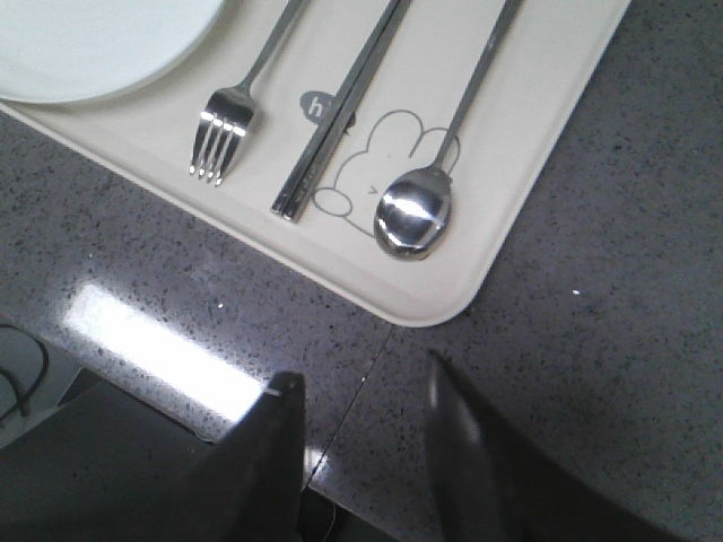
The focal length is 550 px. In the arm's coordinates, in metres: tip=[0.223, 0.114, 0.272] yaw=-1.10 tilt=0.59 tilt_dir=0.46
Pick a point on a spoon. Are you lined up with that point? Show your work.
Spoon: pixel (415, 206)
Spot straight below the gripper: (370, 398)
Gap right in the picture ≈ 0.024 m
Gap up in the picture ≈ 0.092 m
Picture right, in the arm's axes = (cos(yaw), sin(yaw)) = (cos(-1.10), sin(-1.10)) = (0.454, -0.891)
Picture up, in the arm's axes = (-sin(yaw), cos(yaw)) = (0.891, 0.454)
Move = gap right × picture right + gap up × picture up = 0.024 × (0.454, -0.891) + 0.092 × (0.891, 0.454) = (0.093, 0.020) m
New position = tip + move = (0.223, 0.114) + (0.093, 0.020) = (0.316, 0.134) m
Length of the move = √(0.093² + 0.020²) = 0.095 m
Lined up (within 0.02 m)? 0.095 ≥ 0.02, so no
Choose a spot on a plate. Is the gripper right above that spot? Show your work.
Plate: pixel (66, 50)
Spot straight below the gripper: (370, 398)
Gap right in the picture ≈ -0.156 m
Gap up in the picture ≈ 0.183 m
Picture right, in the arm's axes = (cos(yaw), sin(yaw)) = (cos(-1.10), sin(-1.10)) = (0.454, -0.891)
Picture up, in the arm's axes = (-sin(yaw), cos(yaw)) = (0.891, 0.454)
Move = gap right × picture right + gap up × picture up = -0.156 × (0.454, -0.891) + 0.183 × (0.891, 0.454) = (0.092, 0.222) m
New position = tip + move = (0.223, 0.114) + (0.092, 0.222) = (0.315, 0.336) m
Length of the move = √(0.092² + 0.222²) = 0.240 m
Lined up (within 0.02 m)? 0.240 ≥ 0.02, so no
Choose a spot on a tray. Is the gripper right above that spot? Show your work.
Tray: pixel (139, 132)
Spot straight below the gripper: (370, 398)
Gap right in the picture ≈ -0.117 m
Gap up in the picture ≈ 0.138 m
Picture right, in the arm's axes = (cos(yaw), sin(yaw)) = (cos(-1.10), sin(-1.10)) = (0.454, -0.891)
Picture up, in the arm's axes = (-sin(yaw), cos(yaw)) = (0.891, 0.454)
Move = gap right × picture right + gap up × picture up = -0.117 × (0.454, -0.891) + 0.138 × (0.891, 0.454) = (0.070, 0.167) m
New position = tip + move = (0.223, 0.114) + (0.070, 0.167) = (0.293, 0.281) m
Length of the move = √(0.070² + 0.167²) = 0.181 m
Lined up (within 0.02 m)? 0.181 ≥ 0.02, so no
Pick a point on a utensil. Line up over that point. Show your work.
Utensil: pixel (229, 112)
Spot straight below the gripper: (370, 398)
Gap right in the picture ≈ -0.067 m
Gap up in the picture ≈ 0.141 m
Picture right, in the arm's axes = (cos(yaw), sin(yaw)) = (cos(-1.10), sin(-1.10)) = (0.454, -0.891)
Picture up, in the arm's axes = (-sin(yaw), cos(yaw)) = (0.891, 0.454)
Move = gap right × picture right + gap up × picture up = -0.067 × (0.454, -0.891) + 0.141 × (0.891, 0.454) = (0.095, 0.124) m
New position = tip + move = (0.223, 0.114) + (0.095, 0.124) = (0.318, 0.238) m
Length of the move = √(0.095² + 0.124²) = 0.156 m
Lined up before moving (within 0.02 m)? 0.156 ≥ 0.02, so no
